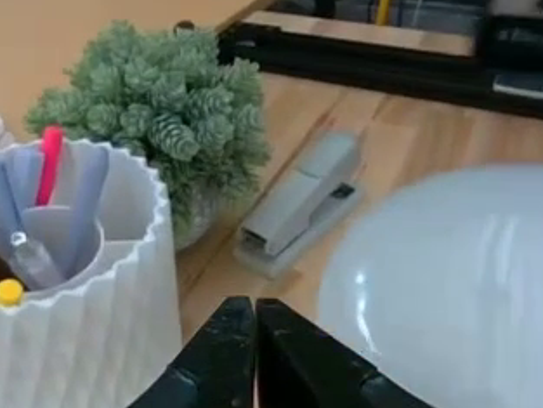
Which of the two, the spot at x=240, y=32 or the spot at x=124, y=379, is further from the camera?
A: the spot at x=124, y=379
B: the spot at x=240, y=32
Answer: B: the spot at x=240, y=32
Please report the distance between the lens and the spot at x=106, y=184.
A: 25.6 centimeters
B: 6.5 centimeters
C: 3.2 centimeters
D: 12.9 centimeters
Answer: A: 25.6 centimeters
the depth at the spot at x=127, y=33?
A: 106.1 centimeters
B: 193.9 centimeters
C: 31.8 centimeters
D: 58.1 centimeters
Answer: C: 31.8 centimeters
